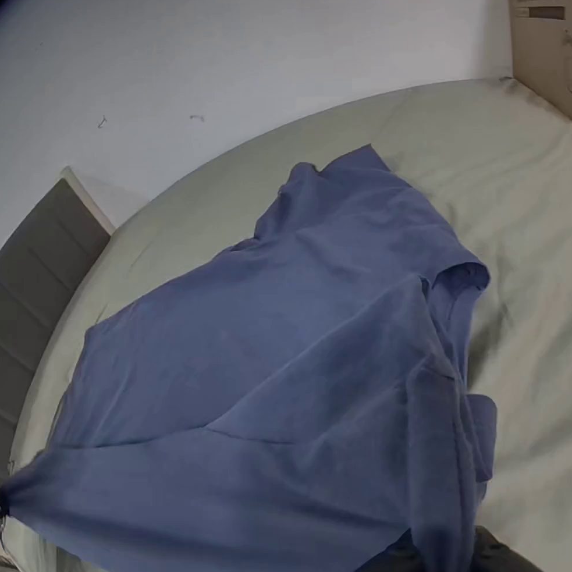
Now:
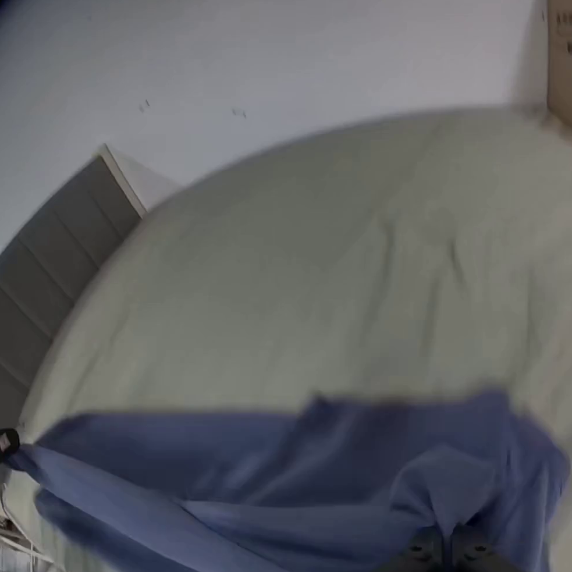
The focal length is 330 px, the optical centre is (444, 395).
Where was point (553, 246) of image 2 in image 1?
[526, 214]
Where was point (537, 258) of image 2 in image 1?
[510, 228]
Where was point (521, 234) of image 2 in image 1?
[491, 205]
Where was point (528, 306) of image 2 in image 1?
[502, 282]
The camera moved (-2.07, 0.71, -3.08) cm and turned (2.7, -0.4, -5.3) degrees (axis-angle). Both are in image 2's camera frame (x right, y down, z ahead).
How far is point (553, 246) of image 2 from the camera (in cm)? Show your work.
Match in image 1: (526, 214)
Lens distortion: too large to triangulate
Depth ≈ 33.0 cm
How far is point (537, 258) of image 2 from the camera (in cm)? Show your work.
Match in image 1: (510, 228)
Lens distortion: too large to triangulate
Depth ≈ 32.1 cm
